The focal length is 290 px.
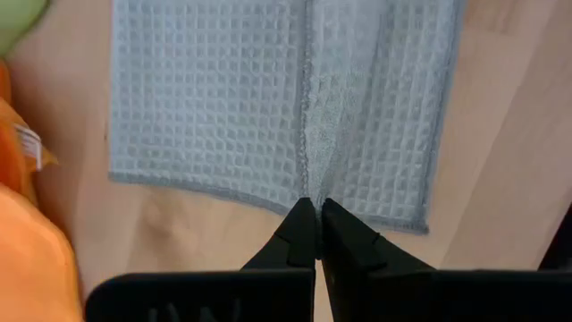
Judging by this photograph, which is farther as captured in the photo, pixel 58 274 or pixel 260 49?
pixel 58 274

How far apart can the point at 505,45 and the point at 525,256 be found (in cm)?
11.2

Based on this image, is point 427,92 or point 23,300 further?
point 23,300

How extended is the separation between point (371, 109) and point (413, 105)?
22 millimetres

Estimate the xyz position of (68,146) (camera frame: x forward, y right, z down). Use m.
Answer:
(0.193, -0.149, -0.012)

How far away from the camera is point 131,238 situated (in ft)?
0.636

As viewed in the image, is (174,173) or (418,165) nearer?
(418,165)

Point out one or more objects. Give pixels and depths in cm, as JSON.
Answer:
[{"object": "orange towel", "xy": [26, 250], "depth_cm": 18.9}]

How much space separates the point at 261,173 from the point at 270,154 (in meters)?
0.013

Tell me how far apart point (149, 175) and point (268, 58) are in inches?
4.04

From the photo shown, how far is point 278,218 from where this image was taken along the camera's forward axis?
175 mm

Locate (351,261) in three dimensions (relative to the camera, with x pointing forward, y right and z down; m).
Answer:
(0.062, 0.014, 0.021)

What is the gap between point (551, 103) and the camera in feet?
0.473

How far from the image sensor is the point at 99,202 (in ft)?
0.639

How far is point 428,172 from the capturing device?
15.3 centimetres

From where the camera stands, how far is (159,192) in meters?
0.186

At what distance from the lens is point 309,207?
3.72 inches

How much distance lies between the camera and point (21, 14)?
7.05 inches
